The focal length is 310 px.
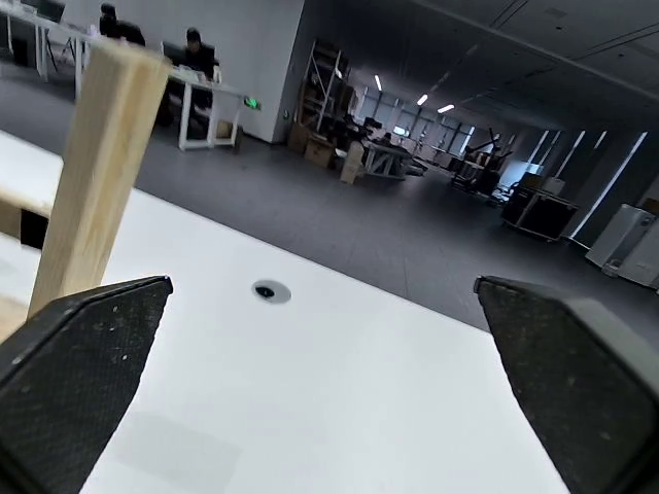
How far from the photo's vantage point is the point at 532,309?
7.0 cm

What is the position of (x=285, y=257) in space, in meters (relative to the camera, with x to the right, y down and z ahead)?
(-0.069, -0.017, 0.539)

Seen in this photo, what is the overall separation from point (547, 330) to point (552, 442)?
0.022 meters

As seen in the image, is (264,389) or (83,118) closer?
(83,118)

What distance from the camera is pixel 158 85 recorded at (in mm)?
162

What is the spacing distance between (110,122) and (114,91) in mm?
14

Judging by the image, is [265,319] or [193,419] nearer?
[193,419]

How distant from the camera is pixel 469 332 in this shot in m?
0.516

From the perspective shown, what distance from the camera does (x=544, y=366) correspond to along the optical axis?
65 millimetres

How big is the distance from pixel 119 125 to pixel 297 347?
276 millimetres

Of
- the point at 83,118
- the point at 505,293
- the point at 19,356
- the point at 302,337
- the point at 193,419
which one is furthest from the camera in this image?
the point at 302,337

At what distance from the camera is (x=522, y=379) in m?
0.073

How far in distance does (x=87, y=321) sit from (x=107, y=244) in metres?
0.158

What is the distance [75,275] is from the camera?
0.586 ft

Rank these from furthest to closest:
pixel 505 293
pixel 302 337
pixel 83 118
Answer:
pixel 302 337 → pixel 83 118 → pixel 505 293

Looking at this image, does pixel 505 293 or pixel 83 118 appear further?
pixel 83 118

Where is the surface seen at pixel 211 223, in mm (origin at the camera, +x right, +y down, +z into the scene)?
(-201, -78, 553)

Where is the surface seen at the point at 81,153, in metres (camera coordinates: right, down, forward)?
(-0.120, -0.056, 0.154)

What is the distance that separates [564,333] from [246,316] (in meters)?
0.356

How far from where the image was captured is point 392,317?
486mm

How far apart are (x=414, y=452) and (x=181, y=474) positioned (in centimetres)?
20.1

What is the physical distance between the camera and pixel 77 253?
0.171 metres

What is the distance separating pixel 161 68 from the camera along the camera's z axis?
6.21 inches
